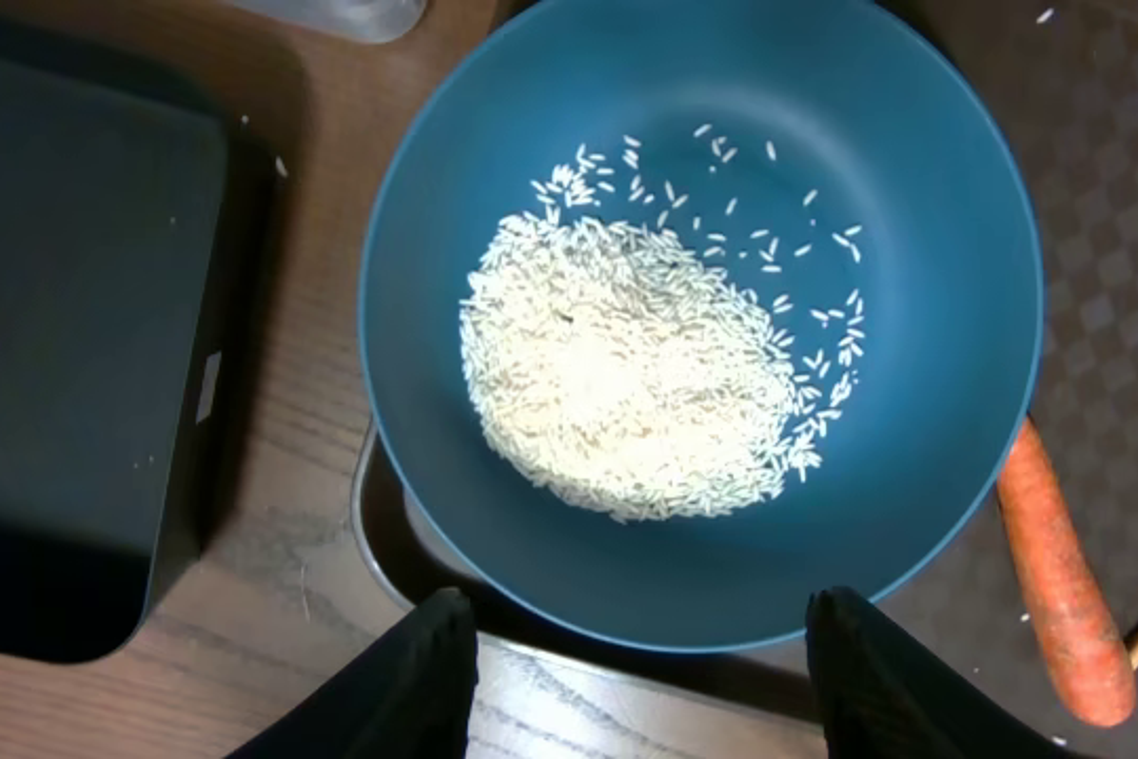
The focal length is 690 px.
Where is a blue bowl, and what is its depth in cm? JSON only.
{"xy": [803, 74], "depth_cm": 21.6}
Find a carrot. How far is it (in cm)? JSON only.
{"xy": [1086, 656], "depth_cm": 24.8}
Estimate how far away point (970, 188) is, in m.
0.208
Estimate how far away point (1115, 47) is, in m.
0.241
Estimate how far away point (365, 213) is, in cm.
23.6
